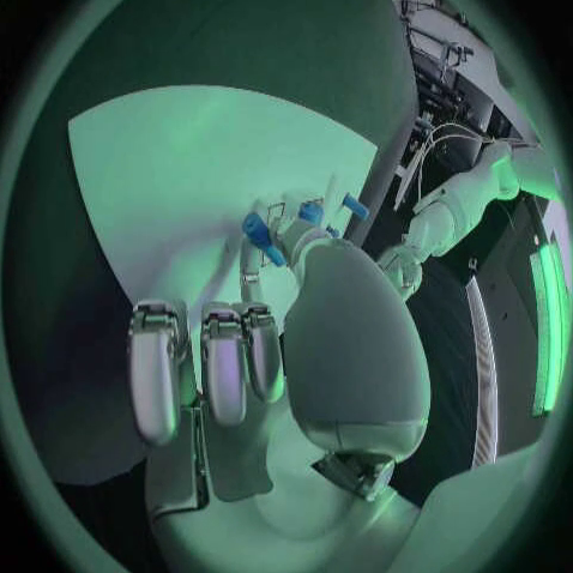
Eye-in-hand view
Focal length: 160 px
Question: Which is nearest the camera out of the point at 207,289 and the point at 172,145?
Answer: the point at 172,145

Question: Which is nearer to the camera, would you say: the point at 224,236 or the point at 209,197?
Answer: the point at 209,197

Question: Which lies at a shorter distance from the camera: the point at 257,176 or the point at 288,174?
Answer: the point at 257,176

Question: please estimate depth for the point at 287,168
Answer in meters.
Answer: 0.135 meters

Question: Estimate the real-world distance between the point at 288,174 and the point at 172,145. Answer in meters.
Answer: 0.104 meters

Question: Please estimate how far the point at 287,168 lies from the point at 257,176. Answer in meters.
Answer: 0.034 meters

